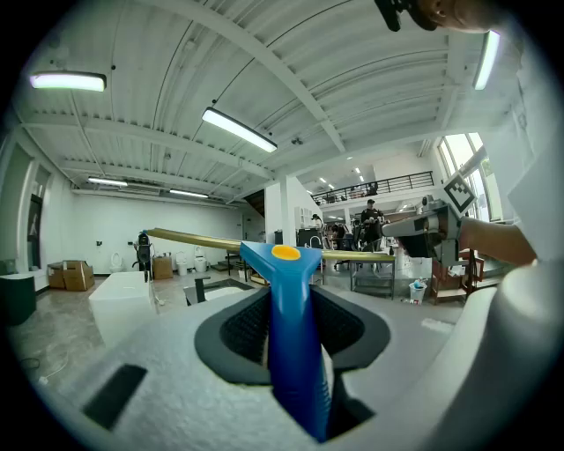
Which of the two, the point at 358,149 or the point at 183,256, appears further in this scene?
the point at 183,256

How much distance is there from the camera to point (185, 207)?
175.53 inches

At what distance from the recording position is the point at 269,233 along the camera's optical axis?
3971 millimetres

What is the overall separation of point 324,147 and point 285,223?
76.85 inches

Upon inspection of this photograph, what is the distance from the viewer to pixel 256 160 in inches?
117.12

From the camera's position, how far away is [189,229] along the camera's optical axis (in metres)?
4.498

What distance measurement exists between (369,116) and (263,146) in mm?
1830

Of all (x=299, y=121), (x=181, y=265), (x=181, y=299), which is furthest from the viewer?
(x=181, y=265)

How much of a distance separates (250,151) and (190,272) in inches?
178.35

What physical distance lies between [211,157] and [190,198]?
323.3 centimetres

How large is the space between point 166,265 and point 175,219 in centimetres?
174.5

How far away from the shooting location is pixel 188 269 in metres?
4.244

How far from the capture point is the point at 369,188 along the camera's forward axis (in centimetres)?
752.9

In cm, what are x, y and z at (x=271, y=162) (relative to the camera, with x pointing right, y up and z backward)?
(-34.3, 152.8, -312.8)

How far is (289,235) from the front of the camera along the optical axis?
315.8cm

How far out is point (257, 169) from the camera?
318.0 centimetres

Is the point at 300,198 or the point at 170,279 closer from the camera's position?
the point at 170,279

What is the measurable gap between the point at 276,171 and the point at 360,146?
217.2 centimetres

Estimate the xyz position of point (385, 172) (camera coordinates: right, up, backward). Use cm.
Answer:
(546.7, 283.6, -603.3)

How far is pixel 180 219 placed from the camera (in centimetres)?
425.9

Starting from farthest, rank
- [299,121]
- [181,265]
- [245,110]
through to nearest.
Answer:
[181,265]
[299,121]
[245,110]

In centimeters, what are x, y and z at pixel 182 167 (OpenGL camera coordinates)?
(-261.7, 143.1, -275.2)
